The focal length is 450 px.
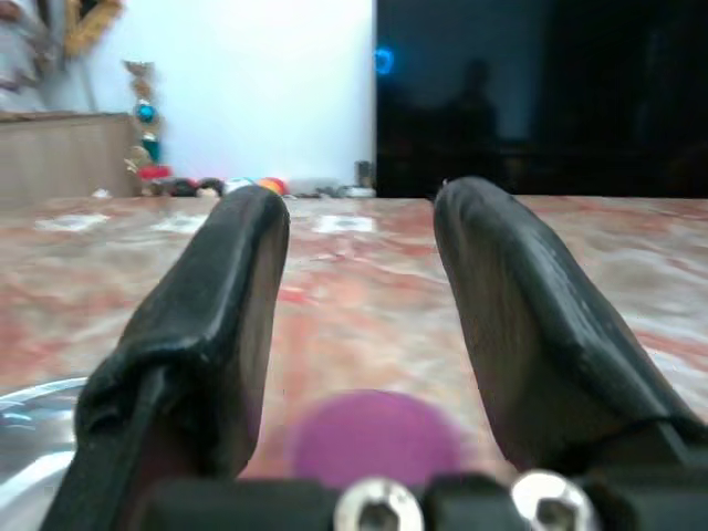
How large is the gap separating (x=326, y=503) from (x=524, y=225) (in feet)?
0.162

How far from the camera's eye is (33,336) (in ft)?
1.259

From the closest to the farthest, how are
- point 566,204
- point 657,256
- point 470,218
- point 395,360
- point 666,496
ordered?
point 666,496
point 470,218
point 395,360
point 657,256
point 566,204

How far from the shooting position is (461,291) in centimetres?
9.0

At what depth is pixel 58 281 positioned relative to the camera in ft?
1.674

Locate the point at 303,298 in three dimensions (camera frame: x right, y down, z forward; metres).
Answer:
(-0.050, 0.040, 0.459)

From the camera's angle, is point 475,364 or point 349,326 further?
point 349,326

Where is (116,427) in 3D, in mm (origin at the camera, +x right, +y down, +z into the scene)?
(-32, 23, 61)

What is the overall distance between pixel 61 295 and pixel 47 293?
18mm

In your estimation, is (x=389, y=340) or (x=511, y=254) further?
(x=389, y=340)

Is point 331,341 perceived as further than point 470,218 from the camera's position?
Yes

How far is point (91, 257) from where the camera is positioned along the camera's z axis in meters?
0.596

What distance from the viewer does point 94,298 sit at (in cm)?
46.6

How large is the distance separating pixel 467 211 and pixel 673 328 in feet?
1.307

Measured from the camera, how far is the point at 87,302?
1.489 ft

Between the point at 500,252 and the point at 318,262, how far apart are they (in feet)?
1.650

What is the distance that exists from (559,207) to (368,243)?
0.460m

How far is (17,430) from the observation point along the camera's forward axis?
0.239 meters

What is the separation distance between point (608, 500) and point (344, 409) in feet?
0.737

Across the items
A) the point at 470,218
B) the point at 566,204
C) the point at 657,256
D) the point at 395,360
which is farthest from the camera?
the point at 566,204

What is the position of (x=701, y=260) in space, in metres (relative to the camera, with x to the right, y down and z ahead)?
(0.437, 0.002, 0.559)

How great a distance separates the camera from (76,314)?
1.405ft

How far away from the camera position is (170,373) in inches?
2.53
